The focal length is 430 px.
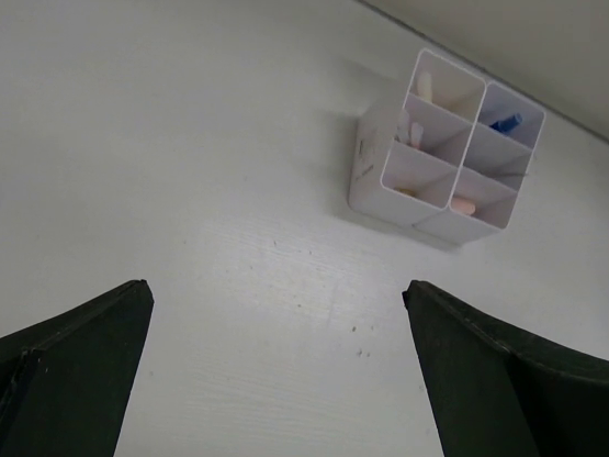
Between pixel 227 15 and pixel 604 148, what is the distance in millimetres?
742

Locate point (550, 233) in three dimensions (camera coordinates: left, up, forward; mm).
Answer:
(-390, -8, 686)

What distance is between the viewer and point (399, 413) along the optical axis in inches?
18.65

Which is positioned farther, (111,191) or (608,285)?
(608,285)

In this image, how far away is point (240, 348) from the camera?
42.3 centimetres

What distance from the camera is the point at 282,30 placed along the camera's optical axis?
22.84 inches

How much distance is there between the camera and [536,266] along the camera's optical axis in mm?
647

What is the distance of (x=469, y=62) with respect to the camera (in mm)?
751

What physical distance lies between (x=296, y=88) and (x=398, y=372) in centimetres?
37.2

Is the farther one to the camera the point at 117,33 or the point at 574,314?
the point at 574,314

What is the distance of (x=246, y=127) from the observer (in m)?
0.51

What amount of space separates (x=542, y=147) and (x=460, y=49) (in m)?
0.22

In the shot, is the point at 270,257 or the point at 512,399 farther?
the point at 270,257

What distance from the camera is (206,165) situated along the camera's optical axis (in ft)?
1.54

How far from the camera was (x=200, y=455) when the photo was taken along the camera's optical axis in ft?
1.24

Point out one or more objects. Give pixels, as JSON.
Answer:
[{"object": "container", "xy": [435, 153]}]

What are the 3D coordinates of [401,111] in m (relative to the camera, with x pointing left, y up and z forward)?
(-0.104, 0.126, 0.469)

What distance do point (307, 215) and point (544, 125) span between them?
52.9cm
